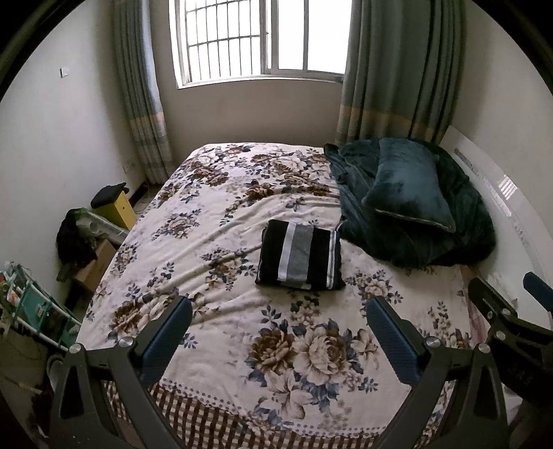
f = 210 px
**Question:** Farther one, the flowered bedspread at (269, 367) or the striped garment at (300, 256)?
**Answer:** striped garment

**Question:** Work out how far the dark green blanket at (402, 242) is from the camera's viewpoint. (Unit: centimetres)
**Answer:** 74.5

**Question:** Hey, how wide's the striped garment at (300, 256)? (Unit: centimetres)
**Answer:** 30.5

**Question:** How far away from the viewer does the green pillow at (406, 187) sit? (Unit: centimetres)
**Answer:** 77.5

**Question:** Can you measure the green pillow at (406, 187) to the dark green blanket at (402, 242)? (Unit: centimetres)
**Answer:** 24.0

